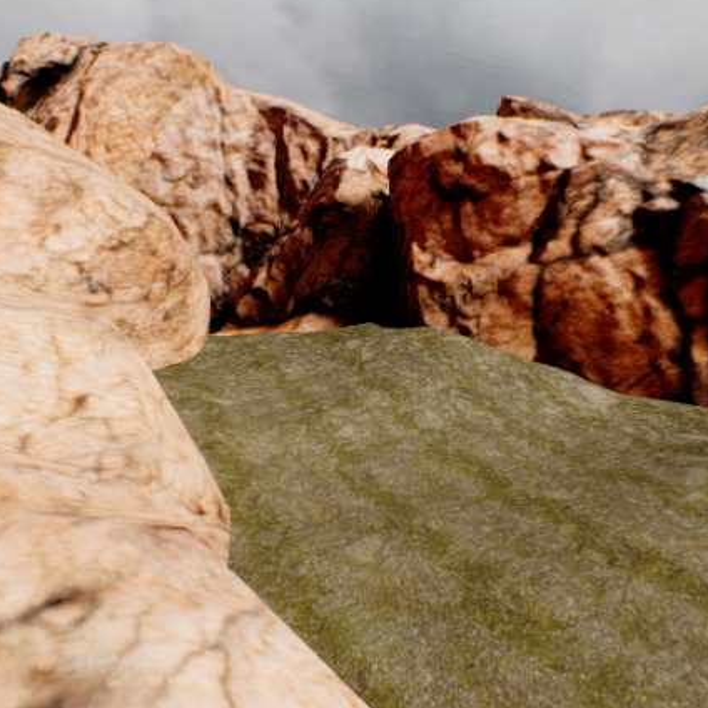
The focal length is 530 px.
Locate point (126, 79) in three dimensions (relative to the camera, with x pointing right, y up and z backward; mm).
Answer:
(-22363, 27517, -57360)

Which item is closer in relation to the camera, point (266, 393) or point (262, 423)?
point (262, 423)

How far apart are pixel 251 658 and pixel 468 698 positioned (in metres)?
3.54

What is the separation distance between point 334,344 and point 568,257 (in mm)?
11078

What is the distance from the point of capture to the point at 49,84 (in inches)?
2636

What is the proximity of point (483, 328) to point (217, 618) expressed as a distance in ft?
62.5

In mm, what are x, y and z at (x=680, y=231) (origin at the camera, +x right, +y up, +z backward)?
(13289, 4992, -20283)

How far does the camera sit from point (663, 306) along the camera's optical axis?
20583 millimetres

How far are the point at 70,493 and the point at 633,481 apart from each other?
12874 mm

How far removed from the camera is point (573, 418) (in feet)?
61.4

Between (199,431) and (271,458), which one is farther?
(199,431)

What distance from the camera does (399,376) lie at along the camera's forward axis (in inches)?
830

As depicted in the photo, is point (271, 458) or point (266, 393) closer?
point (271, 458)

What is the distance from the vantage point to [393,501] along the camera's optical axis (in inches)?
526

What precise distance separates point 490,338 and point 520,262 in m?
3.63

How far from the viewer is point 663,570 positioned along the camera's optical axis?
32.5ft

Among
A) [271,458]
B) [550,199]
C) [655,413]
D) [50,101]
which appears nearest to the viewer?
[271,458]

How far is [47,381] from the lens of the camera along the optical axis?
36.2ft

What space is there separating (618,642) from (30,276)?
19725mm

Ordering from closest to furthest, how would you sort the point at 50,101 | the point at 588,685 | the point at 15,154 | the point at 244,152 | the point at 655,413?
the point at 588,685 < the point at 655,413 < the point at 15,154 < the point at 244,152 < the point at 50,101

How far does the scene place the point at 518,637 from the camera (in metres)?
8.64

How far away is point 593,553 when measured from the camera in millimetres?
10681

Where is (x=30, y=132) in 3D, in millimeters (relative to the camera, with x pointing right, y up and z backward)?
(-13927, 9685, -25577)
